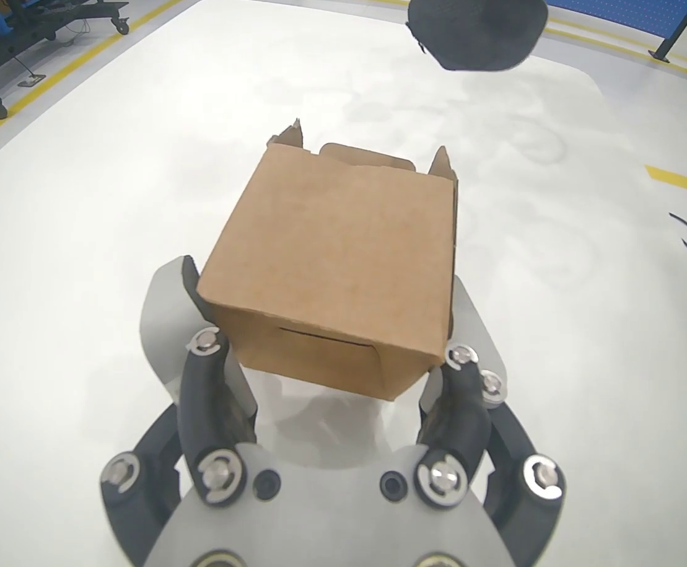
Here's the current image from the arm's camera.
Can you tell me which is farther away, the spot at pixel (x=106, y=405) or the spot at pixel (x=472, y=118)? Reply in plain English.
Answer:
It's the spot at pixel (x=472, y=118).
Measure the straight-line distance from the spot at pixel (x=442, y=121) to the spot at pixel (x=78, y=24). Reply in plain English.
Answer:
My estimate is 298.5 cm.
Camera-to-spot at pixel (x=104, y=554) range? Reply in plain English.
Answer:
Somewhere near 10.5 cm.
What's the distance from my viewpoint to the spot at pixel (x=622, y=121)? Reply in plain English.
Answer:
It's roughly 153.6 cm from the lens.
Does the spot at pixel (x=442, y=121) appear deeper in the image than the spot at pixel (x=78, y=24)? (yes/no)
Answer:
No.
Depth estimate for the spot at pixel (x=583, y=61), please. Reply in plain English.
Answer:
Close to 192.6 cm.
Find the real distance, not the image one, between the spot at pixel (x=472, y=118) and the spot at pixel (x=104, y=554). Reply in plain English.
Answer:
Approximately 40.9 cm.
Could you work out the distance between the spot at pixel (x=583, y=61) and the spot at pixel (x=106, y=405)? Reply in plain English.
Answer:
Somewhere around 300.0 cm.
